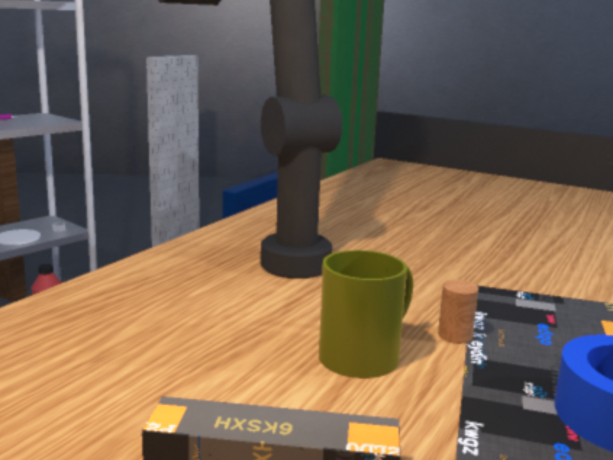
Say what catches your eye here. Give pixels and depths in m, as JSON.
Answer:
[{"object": "mug", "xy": [363, 312], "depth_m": 0.588}, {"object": "cylinder", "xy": [458, 311], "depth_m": 0.667}, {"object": "box", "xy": [273, 447], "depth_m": 0.453}]

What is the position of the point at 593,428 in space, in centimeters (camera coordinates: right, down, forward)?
(22.5, 15.5, 52.4)

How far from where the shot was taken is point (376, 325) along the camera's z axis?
593 mm

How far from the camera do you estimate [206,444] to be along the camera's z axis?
458 millimetres

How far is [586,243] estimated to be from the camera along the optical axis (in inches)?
39.69

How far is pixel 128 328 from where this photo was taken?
2.245ft

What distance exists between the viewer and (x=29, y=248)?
1.32 m

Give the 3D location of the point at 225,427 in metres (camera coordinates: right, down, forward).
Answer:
(-0.056, 0.137, 0.467)

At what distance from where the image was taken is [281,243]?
83.8 centimetres

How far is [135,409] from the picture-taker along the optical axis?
21.57 inches

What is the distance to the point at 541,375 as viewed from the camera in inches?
24.61
